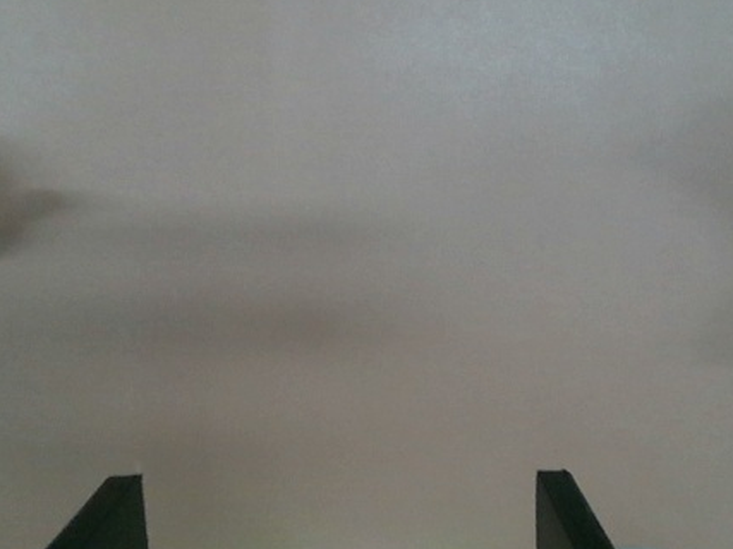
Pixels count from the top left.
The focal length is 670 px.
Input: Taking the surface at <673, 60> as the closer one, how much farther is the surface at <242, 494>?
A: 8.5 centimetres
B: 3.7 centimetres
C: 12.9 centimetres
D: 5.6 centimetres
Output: C
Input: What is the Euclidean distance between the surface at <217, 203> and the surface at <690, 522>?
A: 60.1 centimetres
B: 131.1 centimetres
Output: A
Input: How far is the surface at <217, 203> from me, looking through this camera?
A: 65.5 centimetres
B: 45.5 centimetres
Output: A
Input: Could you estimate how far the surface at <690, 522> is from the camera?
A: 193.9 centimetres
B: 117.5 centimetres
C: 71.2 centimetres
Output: C
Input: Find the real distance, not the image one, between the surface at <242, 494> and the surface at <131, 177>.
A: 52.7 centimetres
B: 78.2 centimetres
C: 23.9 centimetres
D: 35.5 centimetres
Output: D
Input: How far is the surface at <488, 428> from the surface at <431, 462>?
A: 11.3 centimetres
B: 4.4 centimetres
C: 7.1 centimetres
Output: C
